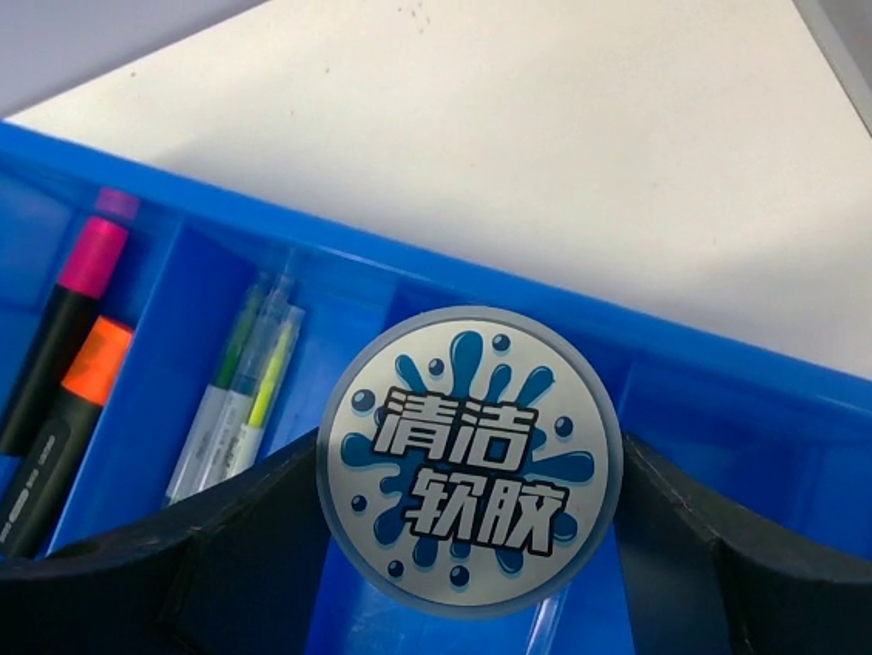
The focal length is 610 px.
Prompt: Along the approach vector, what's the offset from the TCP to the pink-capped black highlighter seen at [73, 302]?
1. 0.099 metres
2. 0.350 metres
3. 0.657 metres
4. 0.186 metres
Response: 1

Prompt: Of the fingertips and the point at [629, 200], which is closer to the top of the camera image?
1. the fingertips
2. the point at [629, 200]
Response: 2

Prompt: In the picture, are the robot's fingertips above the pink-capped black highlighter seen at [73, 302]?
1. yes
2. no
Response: 2

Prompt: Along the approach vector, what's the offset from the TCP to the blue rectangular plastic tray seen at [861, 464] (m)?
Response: 0.020 metres

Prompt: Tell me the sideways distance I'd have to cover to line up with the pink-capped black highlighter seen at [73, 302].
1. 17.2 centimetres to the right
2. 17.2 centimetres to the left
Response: 2

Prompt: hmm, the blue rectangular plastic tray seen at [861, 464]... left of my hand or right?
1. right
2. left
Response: 1

